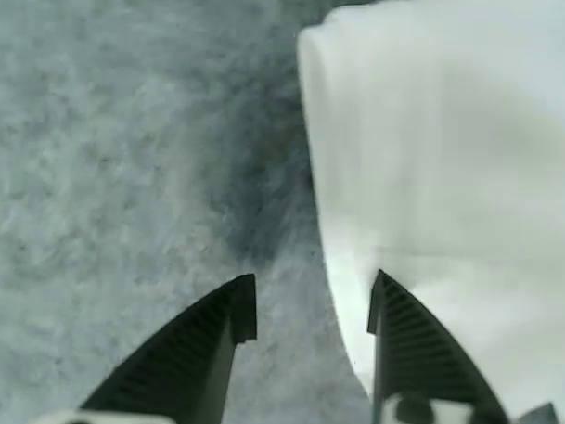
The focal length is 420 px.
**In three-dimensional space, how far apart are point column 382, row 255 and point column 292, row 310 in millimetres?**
35 millimetres.

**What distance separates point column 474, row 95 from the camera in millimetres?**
121 millimetres.

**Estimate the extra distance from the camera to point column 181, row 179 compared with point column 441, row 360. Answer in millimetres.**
39 millimetres.

